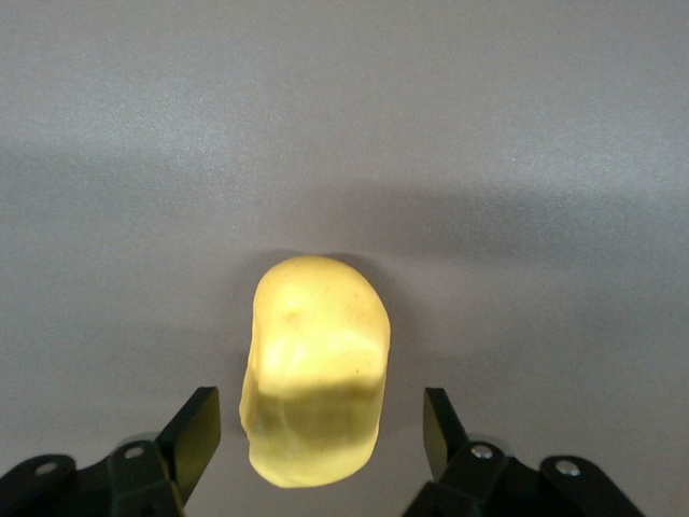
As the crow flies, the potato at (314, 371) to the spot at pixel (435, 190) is 0.089 meters.
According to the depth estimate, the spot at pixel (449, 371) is 0.192 meters from the camera.
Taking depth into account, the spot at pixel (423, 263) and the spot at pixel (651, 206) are 0.099 meters apart.
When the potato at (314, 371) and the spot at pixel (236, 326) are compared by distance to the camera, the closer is the potato at (314, 371).
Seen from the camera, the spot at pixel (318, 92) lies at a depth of 0.170 meters.
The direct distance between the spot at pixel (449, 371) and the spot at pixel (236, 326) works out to 0.100 meters.
